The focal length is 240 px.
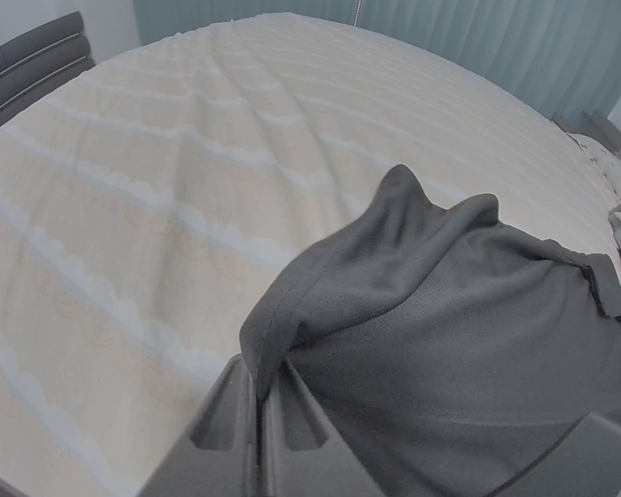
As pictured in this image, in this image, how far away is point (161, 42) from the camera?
1.148 ft

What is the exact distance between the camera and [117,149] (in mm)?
162

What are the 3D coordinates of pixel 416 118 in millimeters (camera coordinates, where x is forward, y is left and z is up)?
(304, -156, 177)

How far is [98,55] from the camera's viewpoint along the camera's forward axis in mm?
942

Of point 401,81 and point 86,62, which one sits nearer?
point 401,81

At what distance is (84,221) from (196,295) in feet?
0.353

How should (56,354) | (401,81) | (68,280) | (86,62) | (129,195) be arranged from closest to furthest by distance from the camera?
(56,354)
(68,280)
(129,195)
(401,81)
(86,62)

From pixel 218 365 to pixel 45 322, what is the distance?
0.111 metres

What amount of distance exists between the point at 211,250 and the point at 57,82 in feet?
6.291

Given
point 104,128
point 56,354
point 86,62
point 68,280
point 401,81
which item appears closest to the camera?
point 56,354

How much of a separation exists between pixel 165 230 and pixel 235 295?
0.211 feet

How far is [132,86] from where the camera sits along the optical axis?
0.746 feet

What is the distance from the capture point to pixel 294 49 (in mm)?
402

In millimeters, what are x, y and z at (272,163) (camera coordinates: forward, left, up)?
(184, 29, 69)

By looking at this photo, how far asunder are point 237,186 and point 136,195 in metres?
0.078

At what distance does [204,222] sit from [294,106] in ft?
0.592

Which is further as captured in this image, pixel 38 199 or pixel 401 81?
pixel 401 81

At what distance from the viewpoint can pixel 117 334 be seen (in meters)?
0.097

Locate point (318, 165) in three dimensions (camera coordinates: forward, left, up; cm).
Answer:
(19.3, -0.8, 6.8)

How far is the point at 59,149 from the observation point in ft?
0.485

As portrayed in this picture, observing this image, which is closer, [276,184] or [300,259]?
[300,259]

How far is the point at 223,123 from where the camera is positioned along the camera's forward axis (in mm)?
202

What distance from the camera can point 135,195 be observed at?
5.59 inches
